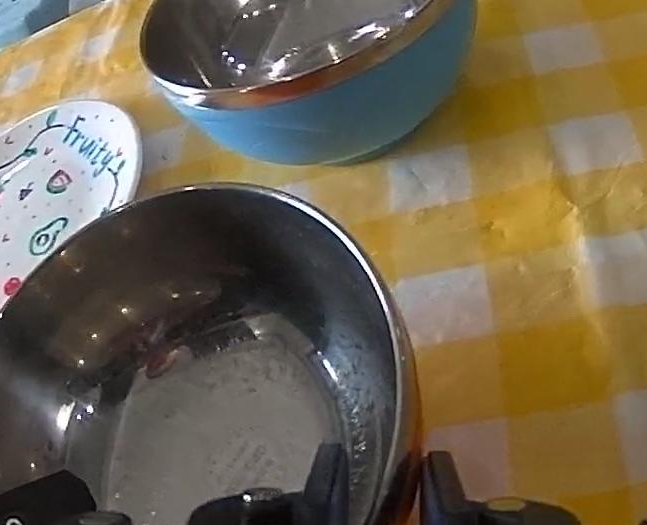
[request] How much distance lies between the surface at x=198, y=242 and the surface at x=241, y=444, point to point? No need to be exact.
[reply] They're about 0.05 meters apart.
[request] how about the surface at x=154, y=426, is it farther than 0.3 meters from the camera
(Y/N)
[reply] N.
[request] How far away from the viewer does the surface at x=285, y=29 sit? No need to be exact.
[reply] The camera is 0.29 meters from the surface at x=285, y=29.
